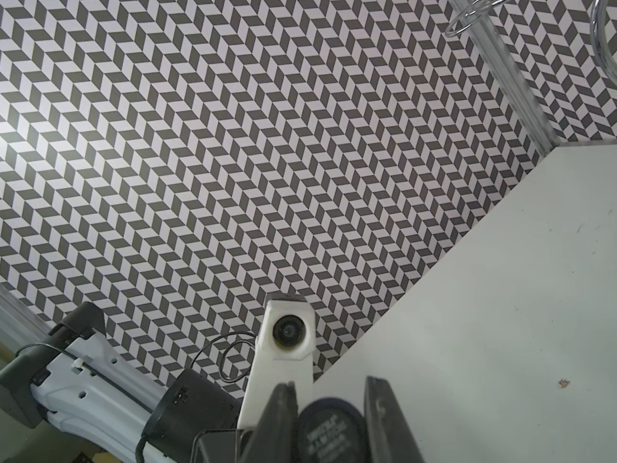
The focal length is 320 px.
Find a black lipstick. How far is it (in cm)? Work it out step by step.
Location: (329, 443)
Edge pixels: (294, 440), (367, 440)
Size in pixels = 367 - 294 = 73 px
Actual size: about 1.6 cm
Distance = focal length * actual size / size in pixels = 320 * 1.6 / 73 = 7.0 cm
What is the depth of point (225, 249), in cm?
61.5
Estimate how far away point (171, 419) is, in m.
0.252
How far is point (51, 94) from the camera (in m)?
0.517
